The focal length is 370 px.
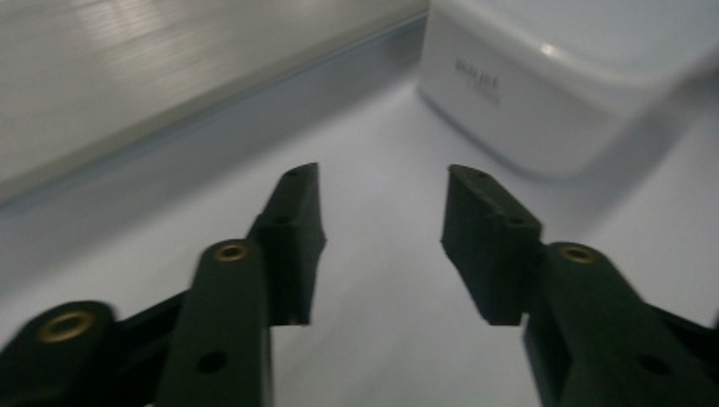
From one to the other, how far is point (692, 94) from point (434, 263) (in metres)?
0.22

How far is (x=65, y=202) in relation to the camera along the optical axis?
0.535 ft

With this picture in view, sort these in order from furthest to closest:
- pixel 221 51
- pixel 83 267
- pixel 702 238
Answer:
pixel 221 51 → pixel 702 238 → pixel 83 267

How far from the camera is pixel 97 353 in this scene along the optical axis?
0.06 m

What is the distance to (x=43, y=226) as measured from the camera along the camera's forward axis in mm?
156

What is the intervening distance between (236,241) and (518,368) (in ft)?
0.37

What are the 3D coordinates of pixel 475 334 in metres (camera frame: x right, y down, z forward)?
(0.044, 0.050, 0.140)

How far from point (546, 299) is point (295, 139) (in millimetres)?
151

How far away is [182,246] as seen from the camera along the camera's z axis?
15.4 cm

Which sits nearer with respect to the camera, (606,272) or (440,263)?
(606,272)

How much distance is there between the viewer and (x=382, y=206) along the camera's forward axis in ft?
0.56

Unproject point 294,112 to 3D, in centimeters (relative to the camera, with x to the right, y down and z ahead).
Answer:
(-3.6, -5.1, 20.4)

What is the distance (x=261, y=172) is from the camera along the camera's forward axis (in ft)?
0.59

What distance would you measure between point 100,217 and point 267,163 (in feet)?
0.25

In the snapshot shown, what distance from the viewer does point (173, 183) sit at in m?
0.17

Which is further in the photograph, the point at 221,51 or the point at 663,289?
the point at 221,51

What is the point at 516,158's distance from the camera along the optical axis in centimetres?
19.2

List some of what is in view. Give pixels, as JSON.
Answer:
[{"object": "container", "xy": [541, 94]}]
